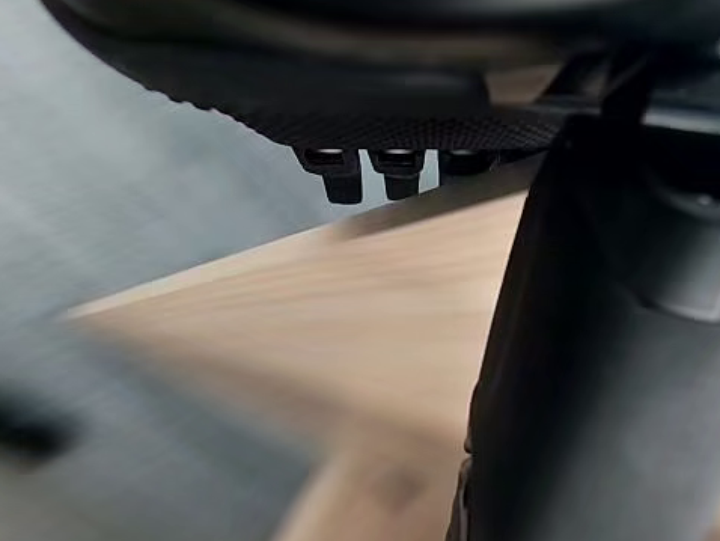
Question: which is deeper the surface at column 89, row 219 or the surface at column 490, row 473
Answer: surface at column 89, row 219

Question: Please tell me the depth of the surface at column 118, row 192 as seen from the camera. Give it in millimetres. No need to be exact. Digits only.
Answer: 637

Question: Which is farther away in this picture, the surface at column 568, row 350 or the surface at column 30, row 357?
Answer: surface at column 30, row 357

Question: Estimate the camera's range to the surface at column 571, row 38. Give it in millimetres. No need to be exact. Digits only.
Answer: 41

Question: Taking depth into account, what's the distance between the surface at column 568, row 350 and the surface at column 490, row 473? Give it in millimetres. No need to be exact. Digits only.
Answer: 24

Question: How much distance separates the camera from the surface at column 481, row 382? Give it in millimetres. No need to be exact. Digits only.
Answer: 69

